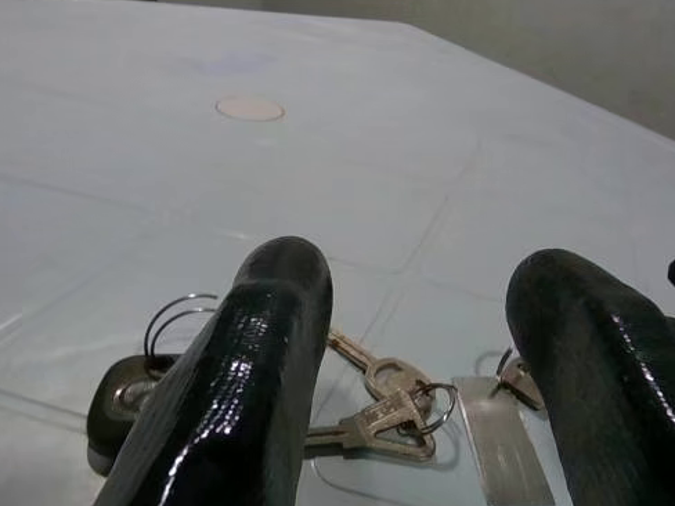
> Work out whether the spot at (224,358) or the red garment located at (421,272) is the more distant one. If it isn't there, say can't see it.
can't see it
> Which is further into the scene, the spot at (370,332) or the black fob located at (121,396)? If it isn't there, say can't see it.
the spot at (370,332)
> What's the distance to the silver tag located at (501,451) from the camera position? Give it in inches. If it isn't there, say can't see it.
Approximately 7.0 in.
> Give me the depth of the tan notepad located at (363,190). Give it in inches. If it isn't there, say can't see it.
can't see it
